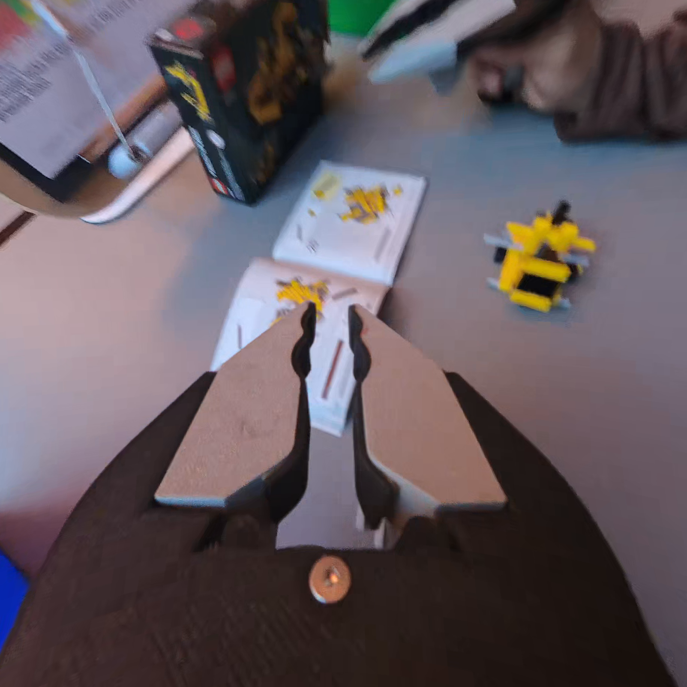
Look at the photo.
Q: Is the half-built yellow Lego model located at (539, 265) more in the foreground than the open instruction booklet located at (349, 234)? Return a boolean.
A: True
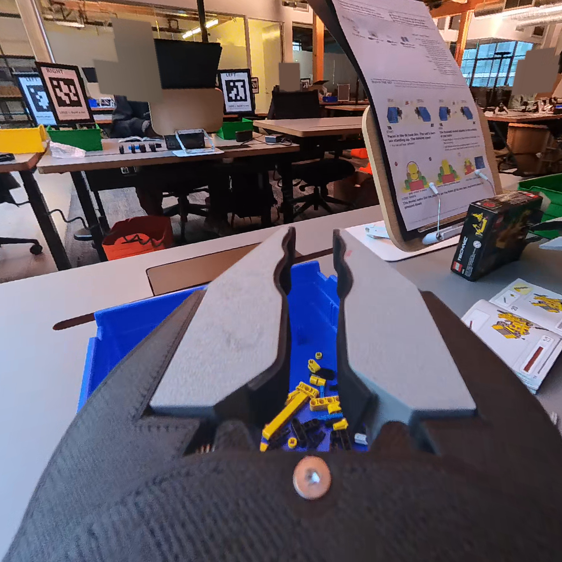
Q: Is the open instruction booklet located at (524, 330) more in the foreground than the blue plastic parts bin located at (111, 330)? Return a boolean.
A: False
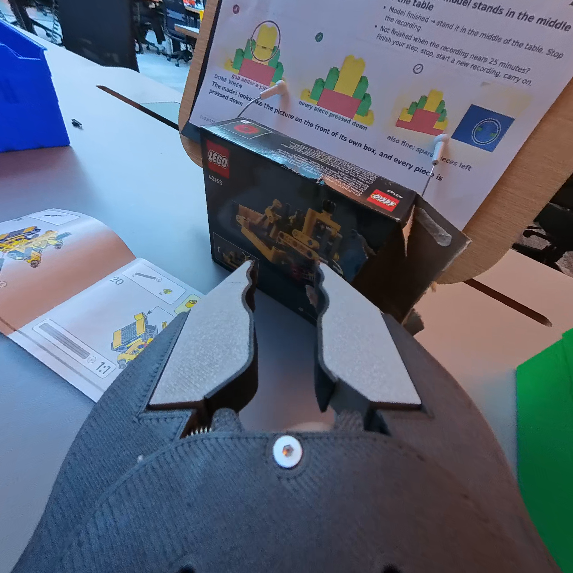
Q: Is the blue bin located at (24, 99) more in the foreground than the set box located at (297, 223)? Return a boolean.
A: False
